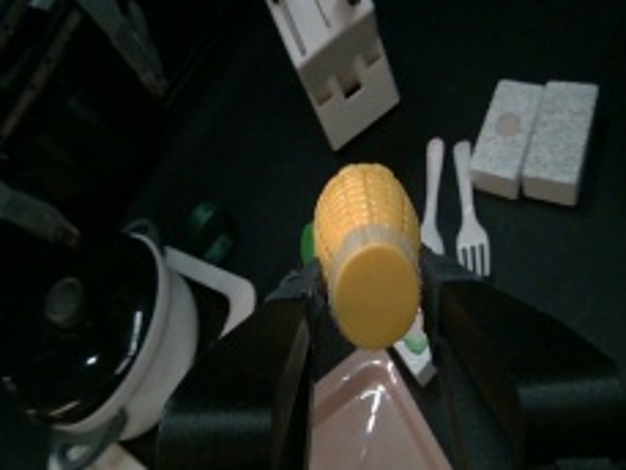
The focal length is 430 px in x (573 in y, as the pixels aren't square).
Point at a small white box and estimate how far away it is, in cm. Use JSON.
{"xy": [501, 146], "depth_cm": 32.8}
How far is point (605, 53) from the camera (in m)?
0.350
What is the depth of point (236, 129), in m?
0.505
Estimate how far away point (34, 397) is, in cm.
30.0
